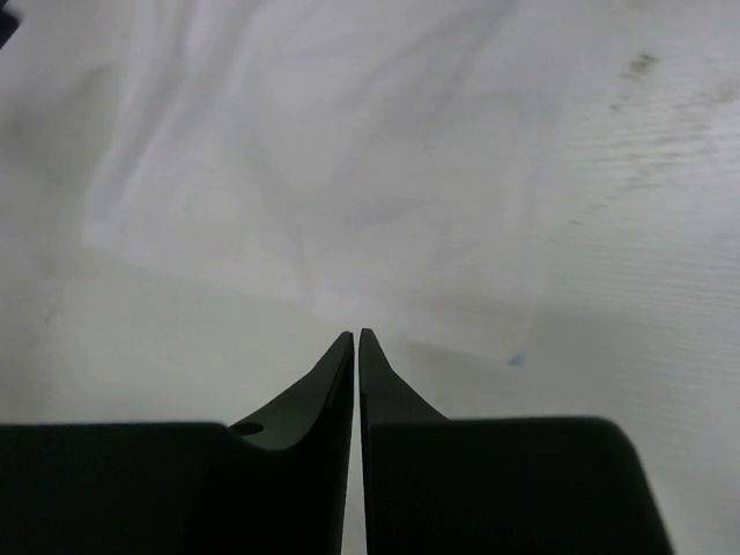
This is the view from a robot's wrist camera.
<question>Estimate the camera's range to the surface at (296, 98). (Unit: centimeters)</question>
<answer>About 26.0 centimetres.</answer>
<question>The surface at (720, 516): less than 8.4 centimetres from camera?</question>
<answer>no</answer>
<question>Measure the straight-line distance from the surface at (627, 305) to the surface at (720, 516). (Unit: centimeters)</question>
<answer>Around 9.1 centimetres, point to point.</answer>
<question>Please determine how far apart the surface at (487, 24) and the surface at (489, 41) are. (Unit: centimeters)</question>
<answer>~0.8 centimetres</answer>
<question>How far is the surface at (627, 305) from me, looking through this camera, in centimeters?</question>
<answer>It's about 19.1 centimetres away.</answer>
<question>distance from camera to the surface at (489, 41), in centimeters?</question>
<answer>Looks like 20.8 centimetres.</answer>
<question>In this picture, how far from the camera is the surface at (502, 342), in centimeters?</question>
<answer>That's 21.7 centimetres.</answer>
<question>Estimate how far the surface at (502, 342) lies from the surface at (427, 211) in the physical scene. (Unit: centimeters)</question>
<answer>It's about 7.4 centimetres.</answer>
